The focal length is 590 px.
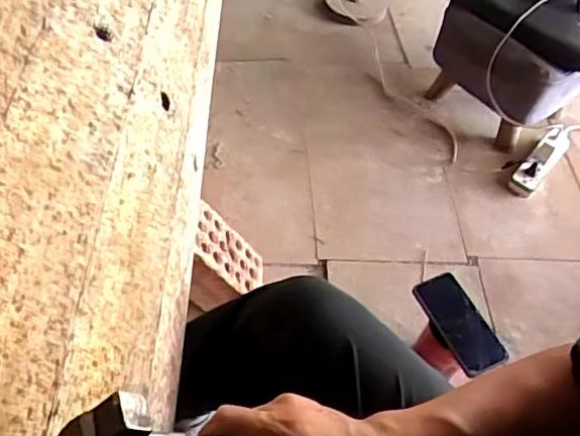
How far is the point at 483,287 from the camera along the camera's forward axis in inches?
44.33

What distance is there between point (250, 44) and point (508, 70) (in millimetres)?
641

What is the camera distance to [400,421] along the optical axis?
40.8 centimetres

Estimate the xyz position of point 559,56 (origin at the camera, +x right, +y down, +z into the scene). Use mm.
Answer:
(531, -319, 1164)

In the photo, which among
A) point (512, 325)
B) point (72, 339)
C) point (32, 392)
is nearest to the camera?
point (32, 392)

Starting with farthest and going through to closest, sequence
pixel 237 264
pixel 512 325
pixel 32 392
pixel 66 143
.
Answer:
pixel 512 325
pixel 237 264
pixel 66 143
pixel 32 392

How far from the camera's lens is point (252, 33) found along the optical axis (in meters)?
1.533

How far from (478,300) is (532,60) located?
48.7 centimetres

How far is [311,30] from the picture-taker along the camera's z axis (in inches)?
59.94

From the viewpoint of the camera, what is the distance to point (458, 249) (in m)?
1.164

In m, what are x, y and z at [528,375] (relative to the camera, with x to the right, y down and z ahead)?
(0.179, 0.119, 0.442)

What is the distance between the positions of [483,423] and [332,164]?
2.986ft

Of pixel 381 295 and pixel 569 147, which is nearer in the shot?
pixel 381 295

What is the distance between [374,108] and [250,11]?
1.520ft

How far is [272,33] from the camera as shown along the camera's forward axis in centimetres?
151.7

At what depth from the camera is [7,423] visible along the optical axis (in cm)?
31.9

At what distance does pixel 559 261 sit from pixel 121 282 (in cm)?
98.3

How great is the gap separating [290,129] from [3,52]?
3.074 ft

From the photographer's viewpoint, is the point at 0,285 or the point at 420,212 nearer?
the point at 0,285

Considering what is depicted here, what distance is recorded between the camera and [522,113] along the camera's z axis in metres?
1.206

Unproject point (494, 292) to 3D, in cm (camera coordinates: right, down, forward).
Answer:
(39.0, 14.1, 111.9)

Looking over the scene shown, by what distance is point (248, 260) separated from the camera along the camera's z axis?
1.003 meters
